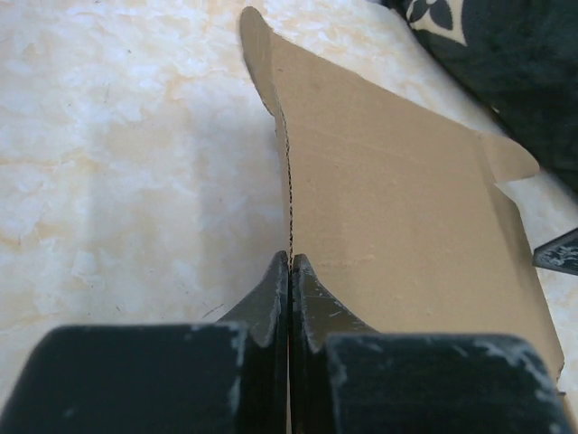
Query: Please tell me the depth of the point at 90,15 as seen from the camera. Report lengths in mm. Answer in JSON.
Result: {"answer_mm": 310}
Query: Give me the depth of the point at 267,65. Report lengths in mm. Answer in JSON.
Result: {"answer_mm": 202}
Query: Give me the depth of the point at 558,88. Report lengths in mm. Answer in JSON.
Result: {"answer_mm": 414}
